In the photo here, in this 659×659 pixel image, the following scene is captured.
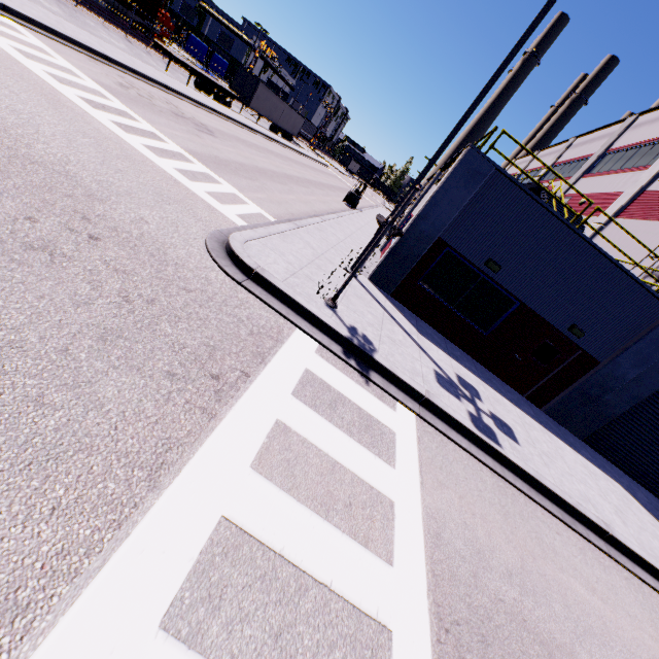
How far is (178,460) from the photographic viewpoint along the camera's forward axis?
9.89 ft

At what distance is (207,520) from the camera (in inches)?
109

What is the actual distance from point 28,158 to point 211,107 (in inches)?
825

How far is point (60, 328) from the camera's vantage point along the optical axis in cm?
331

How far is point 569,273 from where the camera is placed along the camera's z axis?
10.3 meters

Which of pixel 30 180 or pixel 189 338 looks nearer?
pixel 189 338

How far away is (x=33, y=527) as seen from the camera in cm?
213

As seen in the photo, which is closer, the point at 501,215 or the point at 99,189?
the point at 99,189

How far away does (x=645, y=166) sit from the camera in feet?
54.6

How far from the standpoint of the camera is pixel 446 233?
10.6 m

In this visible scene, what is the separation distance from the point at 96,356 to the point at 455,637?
4.59 meters

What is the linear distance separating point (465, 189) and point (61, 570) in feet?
37.0

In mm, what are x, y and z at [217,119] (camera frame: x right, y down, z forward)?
(-7253, -13603, 21391)

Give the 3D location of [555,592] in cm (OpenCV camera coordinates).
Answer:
(331, 385, 483)

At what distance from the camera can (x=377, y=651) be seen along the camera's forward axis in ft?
9.14

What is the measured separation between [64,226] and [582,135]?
36.1 metres

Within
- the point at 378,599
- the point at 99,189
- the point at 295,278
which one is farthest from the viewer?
the point at 295,278

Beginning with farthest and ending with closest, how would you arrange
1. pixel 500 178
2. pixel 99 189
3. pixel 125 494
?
pixel 500 178
pixel 99 189
pixel 125 494

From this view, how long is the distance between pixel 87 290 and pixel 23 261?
0.67 metres

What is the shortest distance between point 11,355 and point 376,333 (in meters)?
6.33

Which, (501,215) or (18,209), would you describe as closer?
(18,209)

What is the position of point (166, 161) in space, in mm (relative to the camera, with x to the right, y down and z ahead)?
(-4535, -4678, 9156)

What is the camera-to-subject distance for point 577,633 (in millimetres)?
4430
